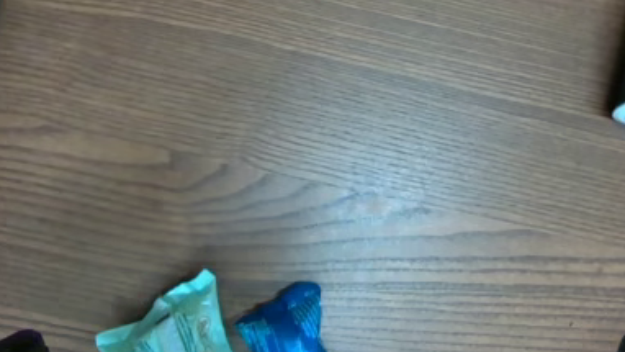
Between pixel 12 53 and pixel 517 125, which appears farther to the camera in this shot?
pixel 517 125

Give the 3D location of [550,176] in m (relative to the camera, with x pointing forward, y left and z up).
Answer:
(0.394, -0.179, 0.000)

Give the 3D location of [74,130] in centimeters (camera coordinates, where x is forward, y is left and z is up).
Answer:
(36.3, 16.1, 3.1)

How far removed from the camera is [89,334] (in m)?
0.353

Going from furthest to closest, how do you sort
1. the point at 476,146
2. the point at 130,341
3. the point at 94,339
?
the point at 476,146
the point at 94,339
the point at 130,341

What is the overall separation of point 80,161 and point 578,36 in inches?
14.90

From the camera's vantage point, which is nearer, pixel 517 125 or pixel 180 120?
pixel 180 120

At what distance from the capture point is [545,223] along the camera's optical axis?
1.281ft

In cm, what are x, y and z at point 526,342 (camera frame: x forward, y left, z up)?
(38.2, -15.5, -12.1)

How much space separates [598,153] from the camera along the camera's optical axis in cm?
39.9

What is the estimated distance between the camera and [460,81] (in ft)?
1.290

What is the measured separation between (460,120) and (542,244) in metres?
0.110

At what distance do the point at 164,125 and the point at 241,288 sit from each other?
12.4cm

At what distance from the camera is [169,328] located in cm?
31.9

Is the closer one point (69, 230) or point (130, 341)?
point (130, 341)

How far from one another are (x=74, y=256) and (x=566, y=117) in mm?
368

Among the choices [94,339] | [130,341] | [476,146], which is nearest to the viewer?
[130,341]

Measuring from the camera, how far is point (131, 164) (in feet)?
1.196

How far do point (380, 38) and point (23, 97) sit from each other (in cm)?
25.1

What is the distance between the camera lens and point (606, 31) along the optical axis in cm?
40.9

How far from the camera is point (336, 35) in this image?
38.7 centimetres

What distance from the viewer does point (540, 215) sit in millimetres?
391
